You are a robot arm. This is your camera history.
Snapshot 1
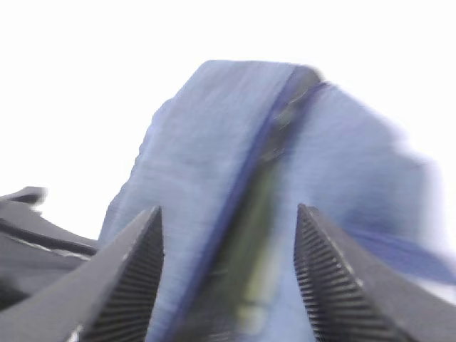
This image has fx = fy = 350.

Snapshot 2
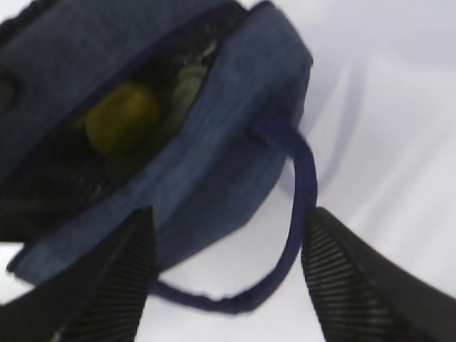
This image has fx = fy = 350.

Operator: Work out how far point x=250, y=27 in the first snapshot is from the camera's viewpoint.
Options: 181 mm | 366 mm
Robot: 366 mm
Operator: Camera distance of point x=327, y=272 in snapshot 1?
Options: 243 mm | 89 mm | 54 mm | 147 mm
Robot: 89 mm
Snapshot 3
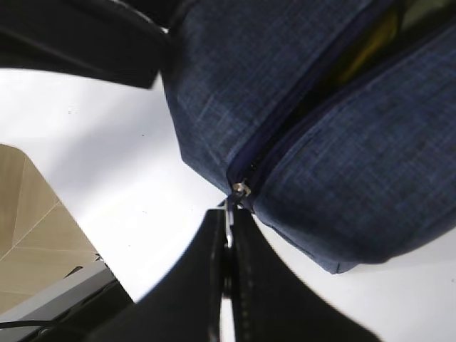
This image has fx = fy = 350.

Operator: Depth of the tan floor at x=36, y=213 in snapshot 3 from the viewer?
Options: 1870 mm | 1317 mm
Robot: 1317 mm
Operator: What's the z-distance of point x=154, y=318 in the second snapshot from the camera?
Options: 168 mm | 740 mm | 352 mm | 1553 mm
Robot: 352 mm
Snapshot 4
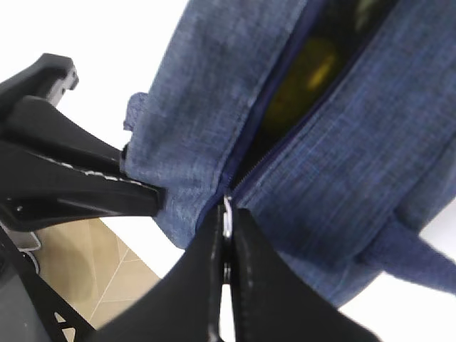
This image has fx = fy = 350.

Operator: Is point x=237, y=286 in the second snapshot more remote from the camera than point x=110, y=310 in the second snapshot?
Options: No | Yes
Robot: Yes
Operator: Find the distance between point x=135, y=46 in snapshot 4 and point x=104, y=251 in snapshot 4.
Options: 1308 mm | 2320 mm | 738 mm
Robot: 1308 mm
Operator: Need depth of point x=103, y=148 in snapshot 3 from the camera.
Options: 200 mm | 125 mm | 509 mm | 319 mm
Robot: 319 mm
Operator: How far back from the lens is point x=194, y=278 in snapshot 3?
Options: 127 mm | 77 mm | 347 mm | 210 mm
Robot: 77 mm
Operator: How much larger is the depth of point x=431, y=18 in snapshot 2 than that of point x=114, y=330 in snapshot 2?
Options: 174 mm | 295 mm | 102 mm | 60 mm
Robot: 295 mm
